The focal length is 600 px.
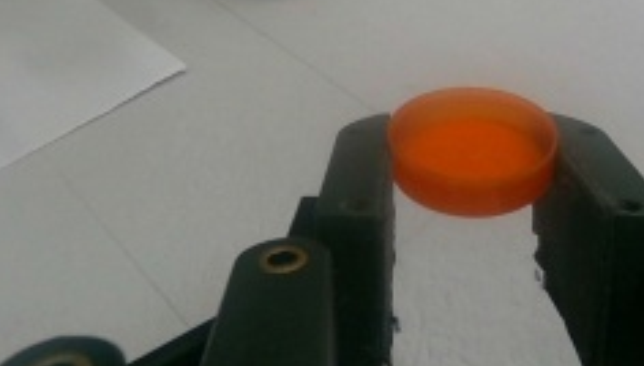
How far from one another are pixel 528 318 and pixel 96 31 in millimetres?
198

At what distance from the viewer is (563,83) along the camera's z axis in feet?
0.71

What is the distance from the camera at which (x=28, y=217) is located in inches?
7.51

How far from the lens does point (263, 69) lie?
0.754 feet

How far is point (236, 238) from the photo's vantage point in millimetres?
180

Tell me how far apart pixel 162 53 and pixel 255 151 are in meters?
0.07

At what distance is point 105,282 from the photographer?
6.87 inches

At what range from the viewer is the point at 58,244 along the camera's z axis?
0.18m

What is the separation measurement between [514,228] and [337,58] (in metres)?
0.10

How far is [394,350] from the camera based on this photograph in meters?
0.15

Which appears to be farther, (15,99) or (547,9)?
(547,9)

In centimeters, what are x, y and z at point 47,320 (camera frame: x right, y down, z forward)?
(-6.9, 3.5, 16.8)

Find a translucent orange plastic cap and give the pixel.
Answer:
(470, 148)

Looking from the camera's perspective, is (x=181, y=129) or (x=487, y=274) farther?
(x=181, y=129)

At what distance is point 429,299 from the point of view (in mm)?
163

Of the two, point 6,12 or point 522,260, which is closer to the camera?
point 522,260

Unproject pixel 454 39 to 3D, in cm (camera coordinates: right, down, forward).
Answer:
(5.5, -5.9, 23.6)

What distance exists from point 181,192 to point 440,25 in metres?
0.13
